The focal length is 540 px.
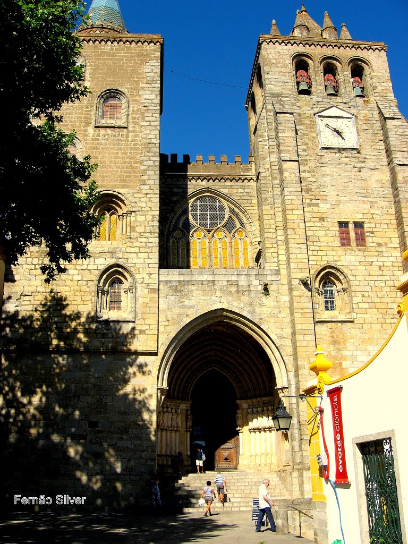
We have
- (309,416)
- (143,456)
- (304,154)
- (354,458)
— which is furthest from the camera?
(304,154)

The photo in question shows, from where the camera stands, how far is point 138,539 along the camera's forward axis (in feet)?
30.7

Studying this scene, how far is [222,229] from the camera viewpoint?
773 inches

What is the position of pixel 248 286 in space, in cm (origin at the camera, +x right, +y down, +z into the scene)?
(129, 41, 1567)

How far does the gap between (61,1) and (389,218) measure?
453 inches

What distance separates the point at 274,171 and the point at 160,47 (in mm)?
5845

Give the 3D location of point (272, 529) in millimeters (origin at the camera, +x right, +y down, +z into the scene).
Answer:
(1360, 5098, 10680)

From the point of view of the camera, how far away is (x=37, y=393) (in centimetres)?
1407

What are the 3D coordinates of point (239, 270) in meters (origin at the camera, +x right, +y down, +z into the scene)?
(1.05, -0.05, 15.78)

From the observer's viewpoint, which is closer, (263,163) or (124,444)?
(124,444)

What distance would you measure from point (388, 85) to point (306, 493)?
45.6 feet

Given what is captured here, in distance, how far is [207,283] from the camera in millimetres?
15617

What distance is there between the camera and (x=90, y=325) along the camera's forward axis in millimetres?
14750

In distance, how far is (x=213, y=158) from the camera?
68.2 feet

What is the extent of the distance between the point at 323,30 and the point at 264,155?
7.14 metres

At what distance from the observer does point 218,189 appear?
19953 mm

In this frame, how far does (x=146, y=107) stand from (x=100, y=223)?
6.85 meters

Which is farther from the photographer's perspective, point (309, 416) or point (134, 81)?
point (134, 81)

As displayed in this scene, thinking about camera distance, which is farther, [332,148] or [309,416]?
[332,148]

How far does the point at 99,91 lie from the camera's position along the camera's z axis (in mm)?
17594

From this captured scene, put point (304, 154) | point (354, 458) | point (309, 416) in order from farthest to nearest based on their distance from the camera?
point (304, 154) → point (309, 416) → point (354, 458)

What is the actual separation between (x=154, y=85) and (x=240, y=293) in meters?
7.58

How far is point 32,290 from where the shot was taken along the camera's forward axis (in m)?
15.0
